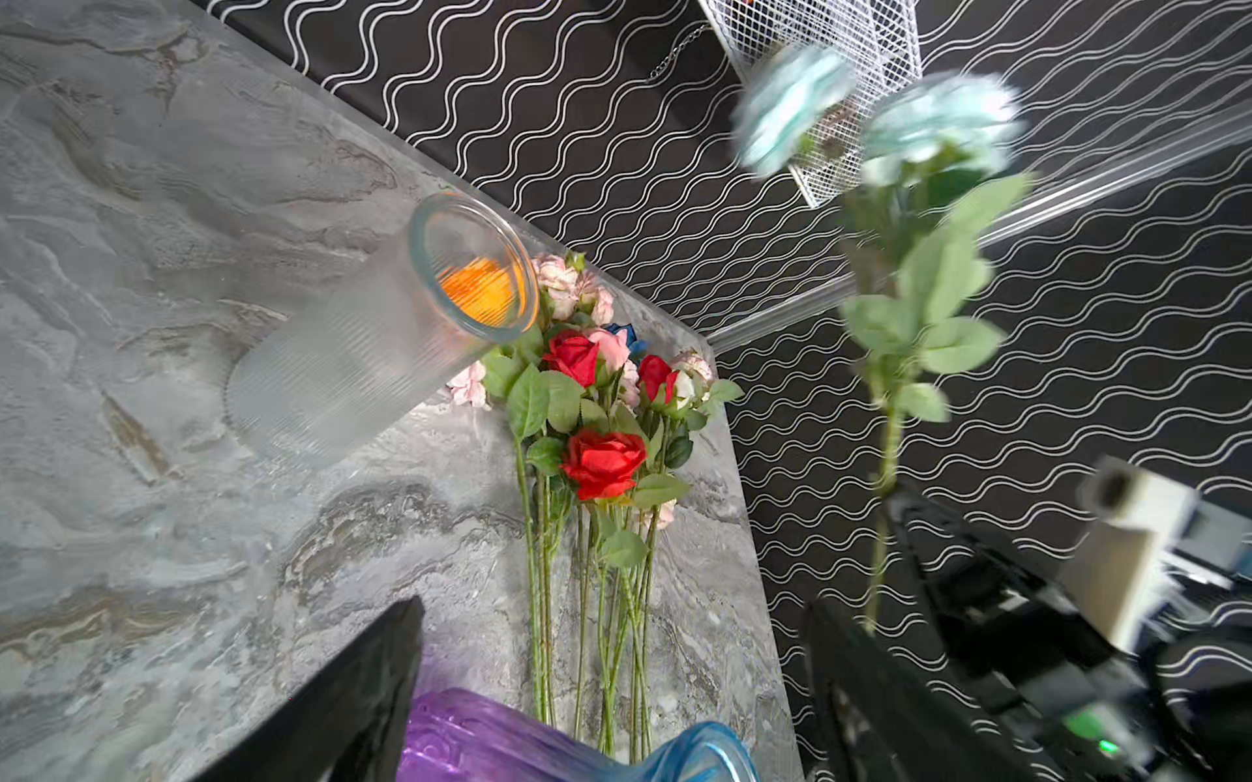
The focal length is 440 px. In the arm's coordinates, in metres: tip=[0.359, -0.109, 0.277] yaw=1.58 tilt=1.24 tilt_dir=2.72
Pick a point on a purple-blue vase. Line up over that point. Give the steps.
Purple-blue vase: pixel (471, 739)
Where the gripper would land: (228, 653)
Error right in the picture ≈ 0.103 m
Error up in the picture ≈ -0.039 m
Picture right, in the arm's axes = (cos(yaw), sin(yaw)) = (cos(1.58), sin(1.58)) = (-0.009, 1.000)
Picture up, in the arm's axes = (-sin(yaw), cos(yaw)) = (-1.000, -0.009)
Move = error right × picture right + error up × picture up = 0.103 × (-0.009, 1.000) + (-0.039) × (-1.000, -0.009) = (0.038, 0.103) m
Target = tip + move = (0.359, -0.109) + (0.038, 0.103) = (0.397, -0.006) m
Distance to move = √(0.038² + 0.103²) = 0.110 m
Already lined up (within 0.02 m)? 0.110 ≥ 0.02, so no
